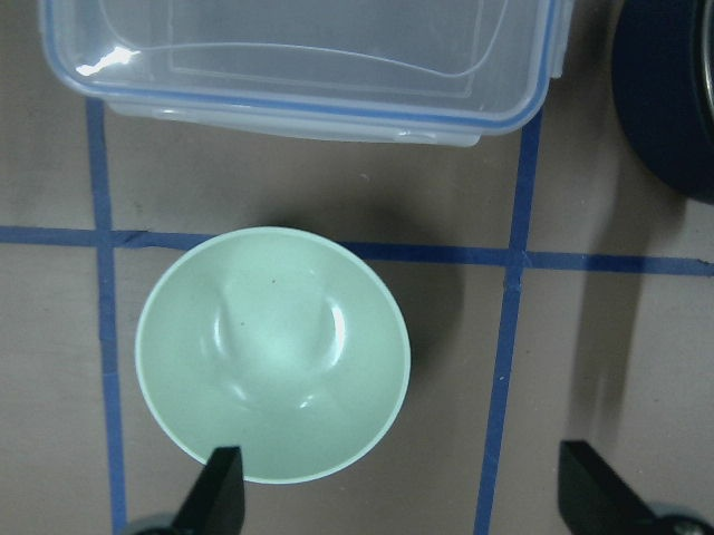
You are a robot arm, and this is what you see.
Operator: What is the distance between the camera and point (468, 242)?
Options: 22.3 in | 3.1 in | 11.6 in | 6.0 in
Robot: 11.6 in
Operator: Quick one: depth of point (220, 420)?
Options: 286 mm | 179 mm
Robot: 286 mm
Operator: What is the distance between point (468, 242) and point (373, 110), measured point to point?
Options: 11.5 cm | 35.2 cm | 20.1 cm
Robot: 11.5 cm
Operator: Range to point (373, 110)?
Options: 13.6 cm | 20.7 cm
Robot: 20.7 cm
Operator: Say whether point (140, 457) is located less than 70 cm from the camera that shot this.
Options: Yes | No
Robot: Yes
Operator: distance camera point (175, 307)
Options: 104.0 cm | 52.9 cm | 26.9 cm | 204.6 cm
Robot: 26.9 cm
